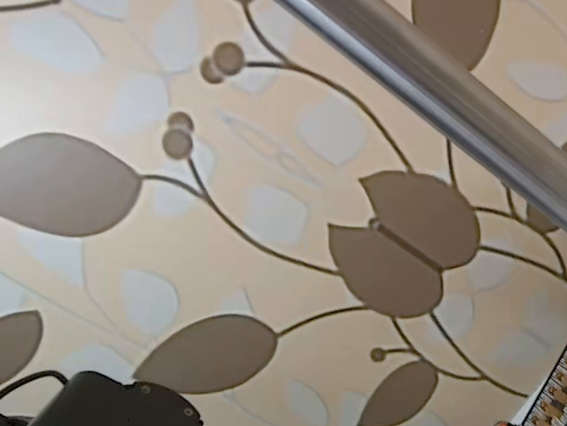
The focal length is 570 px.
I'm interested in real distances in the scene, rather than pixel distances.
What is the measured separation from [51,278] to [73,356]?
3.34 inches

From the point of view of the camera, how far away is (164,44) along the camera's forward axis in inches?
23.08

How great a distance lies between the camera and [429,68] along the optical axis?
18.2 cm

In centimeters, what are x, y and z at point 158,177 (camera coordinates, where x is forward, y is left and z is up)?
(62.9, 10.7, 3.2)

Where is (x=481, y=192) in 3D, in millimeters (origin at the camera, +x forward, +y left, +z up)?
(552, -197, 20)

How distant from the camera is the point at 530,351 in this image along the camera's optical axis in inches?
23.43

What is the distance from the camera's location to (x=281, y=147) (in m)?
0.590

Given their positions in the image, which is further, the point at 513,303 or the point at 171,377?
the point at 171,377

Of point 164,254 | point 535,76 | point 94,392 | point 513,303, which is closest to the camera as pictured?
point 94,392

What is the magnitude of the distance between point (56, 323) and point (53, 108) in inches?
8.29

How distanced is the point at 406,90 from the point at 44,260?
56.7 cm

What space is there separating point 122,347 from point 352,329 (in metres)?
0.240

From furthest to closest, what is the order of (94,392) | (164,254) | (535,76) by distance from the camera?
1. (164,254)
2. (535,76)
3. (94,392)

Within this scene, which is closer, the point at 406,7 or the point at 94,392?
the point at 94,392

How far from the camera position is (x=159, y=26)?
1.910 feet

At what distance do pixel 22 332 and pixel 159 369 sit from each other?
0.134m

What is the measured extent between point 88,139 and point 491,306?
16.55 inches

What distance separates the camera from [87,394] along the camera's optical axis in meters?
0.327

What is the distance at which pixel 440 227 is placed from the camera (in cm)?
57.5

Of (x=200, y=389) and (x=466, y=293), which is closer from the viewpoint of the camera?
(x=466, y=293)

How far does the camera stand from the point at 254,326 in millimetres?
661

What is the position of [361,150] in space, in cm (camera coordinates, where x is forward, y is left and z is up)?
(57.0, -7.8, 5.8)

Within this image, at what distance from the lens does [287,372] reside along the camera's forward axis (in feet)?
2.203
